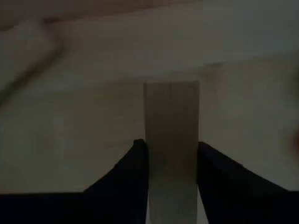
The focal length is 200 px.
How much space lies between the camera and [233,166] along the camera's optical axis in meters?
0.07

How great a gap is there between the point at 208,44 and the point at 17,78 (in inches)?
5.59

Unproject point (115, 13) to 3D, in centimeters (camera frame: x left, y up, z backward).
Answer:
(2.5, 7.3, -14.9)

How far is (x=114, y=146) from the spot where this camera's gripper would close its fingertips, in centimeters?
6.6

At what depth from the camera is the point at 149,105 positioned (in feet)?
0.33

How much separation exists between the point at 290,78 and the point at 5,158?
0.787ft

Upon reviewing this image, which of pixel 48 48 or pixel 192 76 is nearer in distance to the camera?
pixel 48 48

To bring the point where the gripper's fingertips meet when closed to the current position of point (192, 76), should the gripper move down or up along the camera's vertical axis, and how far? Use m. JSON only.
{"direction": "up", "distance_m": 0.049}

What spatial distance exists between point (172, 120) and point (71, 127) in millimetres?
90

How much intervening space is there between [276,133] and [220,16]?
112mm

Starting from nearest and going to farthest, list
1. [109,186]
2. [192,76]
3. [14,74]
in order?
[109,186]
[14,74]
[192,76]

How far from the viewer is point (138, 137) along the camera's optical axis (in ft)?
0.53

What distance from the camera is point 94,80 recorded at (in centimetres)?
15.3

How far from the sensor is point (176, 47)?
157mm

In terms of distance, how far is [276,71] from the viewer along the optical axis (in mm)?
168

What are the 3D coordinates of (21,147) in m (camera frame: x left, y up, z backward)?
(0.096, -0.027, -0.153)

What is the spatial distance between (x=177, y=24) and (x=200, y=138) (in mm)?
93

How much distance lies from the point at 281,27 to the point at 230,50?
0.05 metres

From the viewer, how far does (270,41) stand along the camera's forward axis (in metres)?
0.17

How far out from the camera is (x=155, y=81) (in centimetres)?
15.8

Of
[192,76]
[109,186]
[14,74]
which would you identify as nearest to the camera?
[109,186]

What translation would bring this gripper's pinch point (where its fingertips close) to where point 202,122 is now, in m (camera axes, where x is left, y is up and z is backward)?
(-0.031, 0.011, -0.057)

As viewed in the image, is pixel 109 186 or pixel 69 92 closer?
pixel 109 186

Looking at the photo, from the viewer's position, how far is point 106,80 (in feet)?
0.51

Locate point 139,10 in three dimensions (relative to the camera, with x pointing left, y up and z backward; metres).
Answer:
(0.007, 0.076, -0.151)

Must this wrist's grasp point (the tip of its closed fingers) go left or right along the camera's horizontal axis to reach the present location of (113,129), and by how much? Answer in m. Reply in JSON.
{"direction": "left", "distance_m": 0.041}
